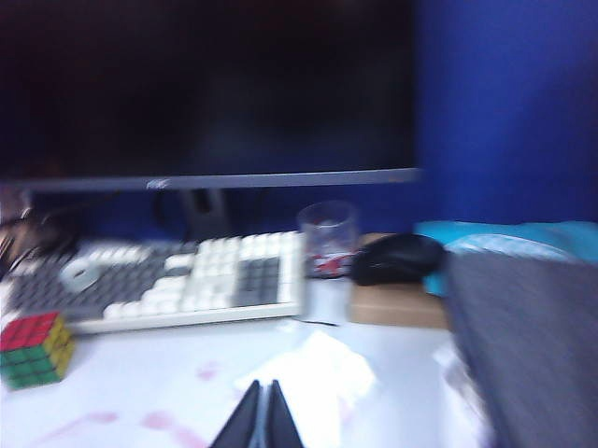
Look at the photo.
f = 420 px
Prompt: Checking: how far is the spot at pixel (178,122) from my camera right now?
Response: 50.0 centimeters, roughly.

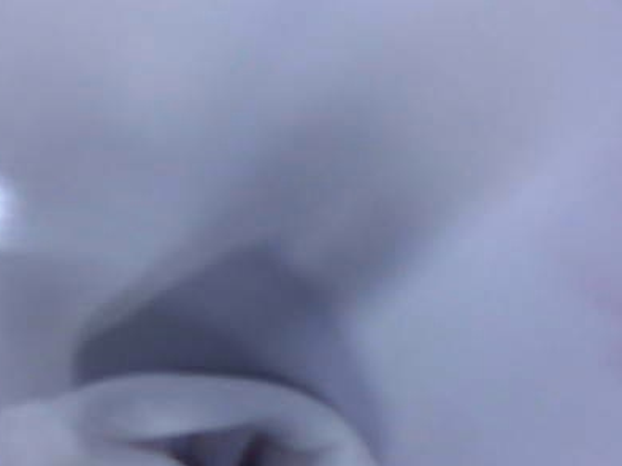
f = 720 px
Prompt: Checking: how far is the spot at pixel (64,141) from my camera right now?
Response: 9.6 centimeters, roughly.

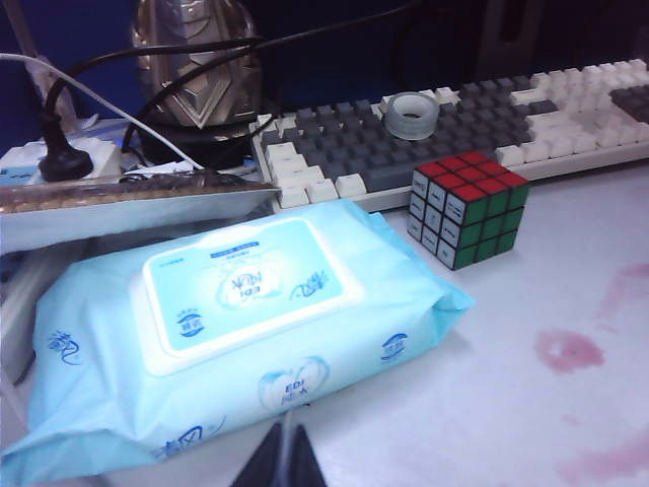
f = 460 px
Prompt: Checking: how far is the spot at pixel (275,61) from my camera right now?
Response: 52.4 centimeters, roughly.

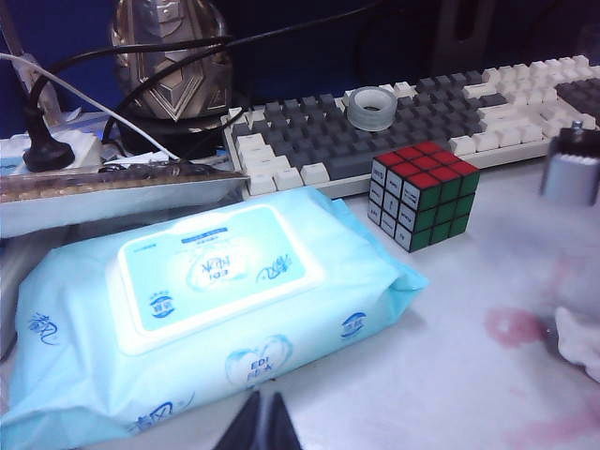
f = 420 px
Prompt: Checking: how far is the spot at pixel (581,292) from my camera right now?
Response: 28.4 centimeters, roughly.

